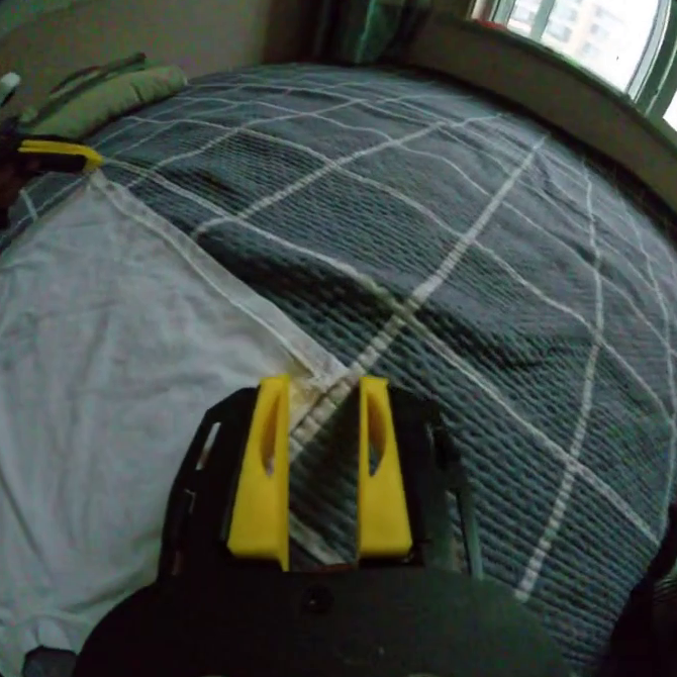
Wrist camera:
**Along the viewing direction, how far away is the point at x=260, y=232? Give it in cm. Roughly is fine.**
about 25 cm

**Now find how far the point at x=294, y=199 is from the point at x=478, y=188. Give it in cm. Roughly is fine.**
about 29 cm

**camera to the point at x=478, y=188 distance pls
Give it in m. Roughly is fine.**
about 0.38 m

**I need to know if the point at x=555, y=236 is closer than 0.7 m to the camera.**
yes

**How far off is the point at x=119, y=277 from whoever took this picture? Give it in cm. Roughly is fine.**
about 21 cm

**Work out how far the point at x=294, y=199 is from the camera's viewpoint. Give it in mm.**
about 293 mm

